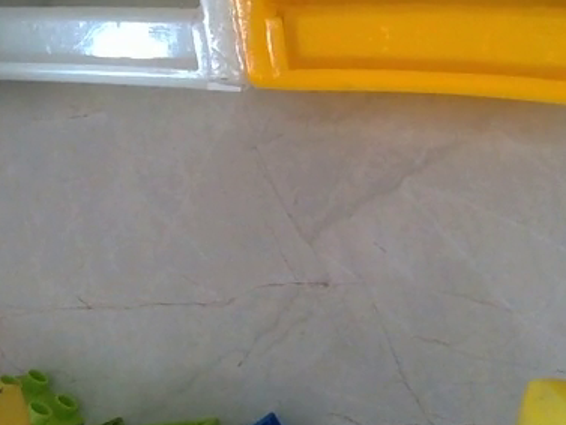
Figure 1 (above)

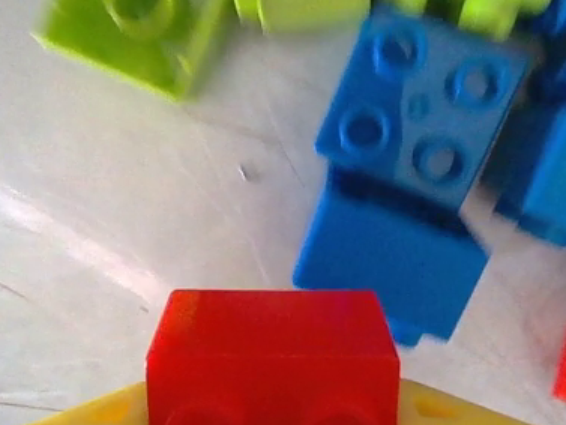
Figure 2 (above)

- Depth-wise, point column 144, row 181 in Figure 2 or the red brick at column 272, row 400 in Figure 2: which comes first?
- the red brick at column 272, row 400 in Figure 2
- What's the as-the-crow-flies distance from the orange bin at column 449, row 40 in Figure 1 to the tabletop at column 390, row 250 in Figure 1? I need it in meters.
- ~0.074m
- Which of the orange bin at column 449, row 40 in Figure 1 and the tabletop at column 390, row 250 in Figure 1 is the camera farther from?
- the tabletop
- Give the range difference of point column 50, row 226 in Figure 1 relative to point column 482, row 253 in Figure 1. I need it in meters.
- ~0.043m
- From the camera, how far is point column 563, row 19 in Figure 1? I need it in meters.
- ~0.163m
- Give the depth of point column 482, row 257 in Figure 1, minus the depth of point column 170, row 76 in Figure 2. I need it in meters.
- 0.085m
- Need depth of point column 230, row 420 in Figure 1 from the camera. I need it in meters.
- ~0.215m
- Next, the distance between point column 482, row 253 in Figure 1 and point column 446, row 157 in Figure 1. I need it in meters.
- ~0.035m
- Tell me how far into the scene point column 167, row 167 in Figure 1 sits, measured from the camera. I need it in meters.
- ~0.234m
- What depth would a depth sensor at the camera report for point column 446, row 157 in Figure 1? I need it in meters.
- ~0.208m
